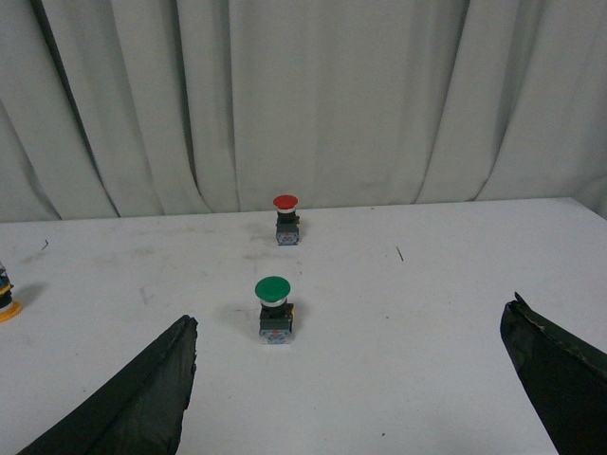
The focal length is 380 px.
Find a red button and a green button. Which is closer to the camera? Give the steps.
Red button: at (285, 201), depth ≈ 58.1 cm
Green button: at (272, 288), depth ≈ 40.4 cm
Compare the depths: 40.4 < 58.1
Answer: green button
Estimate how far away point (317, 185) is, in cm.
67.7
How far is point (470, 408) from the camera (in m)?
0.36
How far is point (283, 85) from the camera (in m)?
0.57
